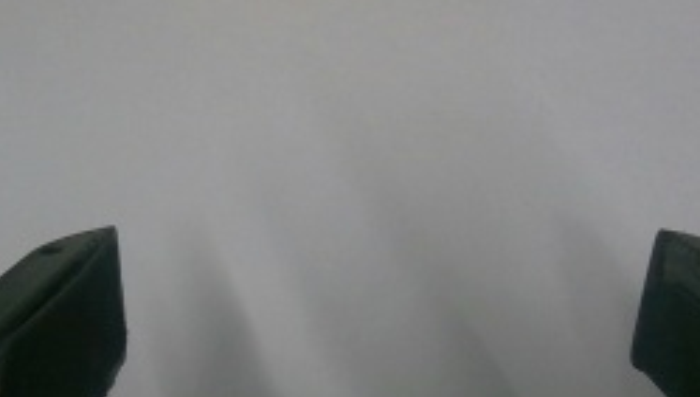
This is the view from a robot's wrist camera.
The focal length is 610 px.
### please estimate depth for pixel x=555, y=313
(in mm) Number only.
137

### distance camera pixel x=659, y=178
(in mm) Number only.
156

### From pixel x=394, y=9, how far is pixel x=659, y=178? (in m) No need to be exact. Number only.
0.09

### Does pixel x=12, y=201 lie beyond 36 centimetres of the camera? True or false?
False.

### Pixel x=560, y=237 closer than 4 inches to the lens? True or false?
False.

